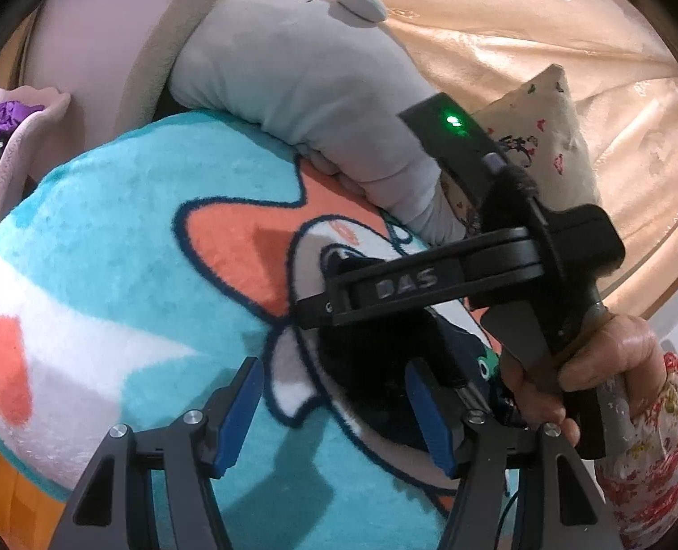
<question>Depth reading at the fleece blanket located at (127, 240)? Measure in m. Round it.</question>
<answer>About 0.11 m from the camera.</answer>
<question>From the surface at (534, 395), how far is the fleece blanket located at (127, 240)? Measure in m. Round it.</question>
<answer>About 0.23 m apart.</answer>
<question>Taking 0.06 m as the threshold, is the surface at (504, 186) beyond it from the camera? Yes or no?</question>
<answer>yes</answer>
